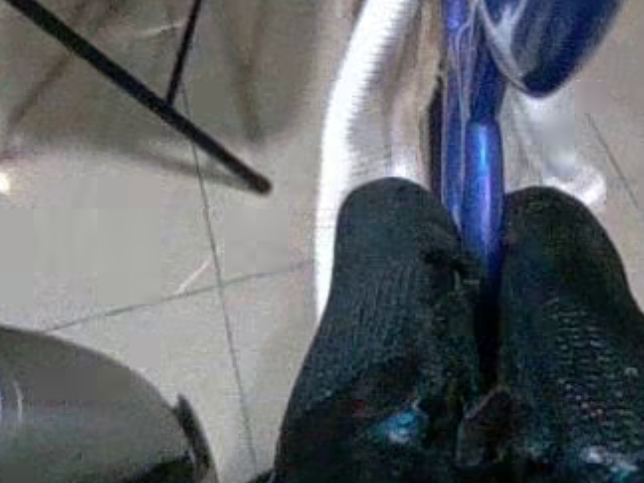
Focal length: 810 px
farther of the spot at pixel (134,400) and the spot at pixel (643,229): The spot at pixel (643,229)
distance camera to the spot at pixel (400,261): 8 centimetres
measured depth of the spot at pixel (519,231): 8 centimetres
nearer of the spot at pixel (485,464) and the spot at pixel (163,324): The spot at pixel (485,464)
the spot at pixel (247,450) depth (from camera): 92 centimetres
